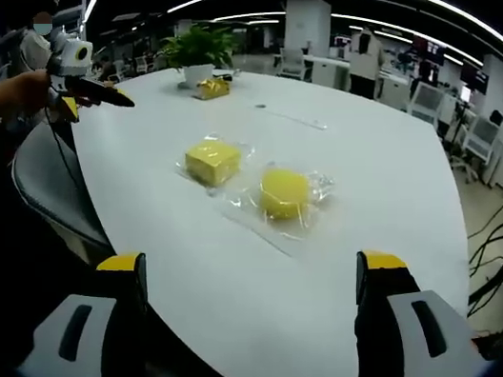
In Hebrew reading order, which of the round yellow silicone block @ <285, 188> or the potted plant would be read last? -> The potted plant
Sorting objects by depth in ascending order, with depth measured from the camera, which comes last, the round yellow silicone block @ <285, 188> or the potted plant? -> The potted plant
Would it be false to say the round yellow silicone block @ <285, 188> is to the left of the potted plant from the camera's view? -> Yes
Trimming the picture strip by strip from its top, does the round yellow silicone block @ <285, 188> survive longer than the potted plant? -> Yes
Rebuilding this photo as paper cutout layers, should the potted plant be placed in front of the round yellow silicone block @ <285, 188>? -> No
